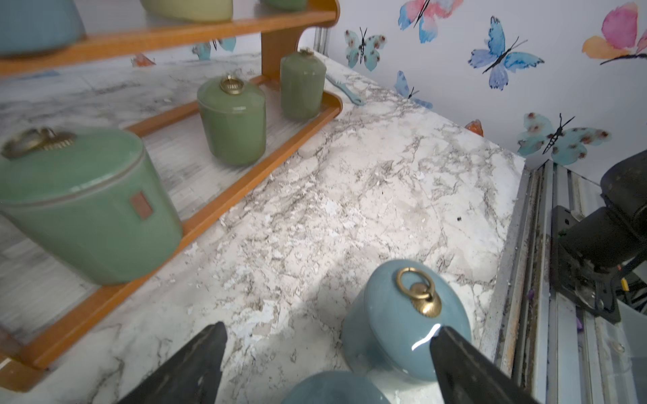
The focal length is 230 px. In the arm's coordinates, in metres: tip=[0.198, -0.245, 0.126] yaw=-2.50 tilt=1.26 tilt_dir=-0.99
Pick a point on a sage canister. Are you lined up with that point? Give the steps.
Sage canister: at (84, 197)
Where the gripper would land if it went straight down: (299, 387)
Error right in the image ≈ -0.138 m
Error up in the image ≈ 0.063 m
Image right, in the arm's axes = (cos(yaw), sin(yaw)) = (cos(-2.50), sin(-2.50)) = (-0.801, -0.598)
Image up, in the arm's axes = (-sin(yaw), cos(yaw)) = (0.598, -0.801)
Move = error right * image right + error up * image up = -0.138 * (-0.801, -0.598) + 0.063 * (0.598, -0.801) = (0.148, 0.032) m
Target = tip + move = (0.198, -0.245) + (0.148, 0.032) = (0.346, -0.213) m
Length of the move = sqrt(0.148^2 + 0.032^2) = 0.151 m
Lined up (within 0.02 m)? 0.151 >= 0.02, so no
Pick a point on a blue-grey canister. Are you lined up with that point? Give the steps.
Blue-grey canister: at (407, 302)
Where the gripper would land if it went straight down: (299, 387)
Error right in the image ≈ 0.057 m
Error up in the image ≈ 0.028 m
Image right, in the arm's axes = (cos(yaw), sin(yaw)) = (cos(-2.50), sin(-2.50)) = (-0.801, -0.598)
Image up, in the arm's axes = (-sin(yaw), cos(yaw)) = (0.598, -0.801)
Move = error right * image right + error up * image up = 0.057 * (-0.801, -0.598) + 0.028 * (0.598, -0.801) = (-0.029, -0.057) m
Target = tip + move = (0.198, -0.245) + (-0.029, -0.057) = (0.169, -0.302) m
Length of the move = sqrt((-0.029)^2 + (-0.057)^2) = 0.064 m
Lined up (within 0.02 m)? 0.064 >= 0.02, so no
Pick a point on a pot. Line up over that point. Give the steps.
Pot: at (302, 66)
Where the gripper would land if it went straight down: (299, 387)
Error right in the image ≈ -0.035 m
Error up in the image ≈ 0.352 m
Image right, in the arm's axes = (cos(yaw), sin(yaw)) = (cos(-2.50), sin(-2.50)) = (-0.801, -0.598)
Image up, in the arm's axes = (-sin(yaw), cos(yaw)) = (0.598, -0.801)
Move = error right * image right + error up * image up = -0.035 * (-0.801, -0.598) + 0.352 * (0.598, -0.801) = (0.239, -0.261) m
Target = tip + move = (0.198, -0.245) + (0.239, -0.261) = (0.437, -0.506) m
Length of the move = sqrt(0.239^2 + (-0.261)^2) = 0.354 m
Lined up already (within 0.02 m)? 0.354 >= 0.02, so no
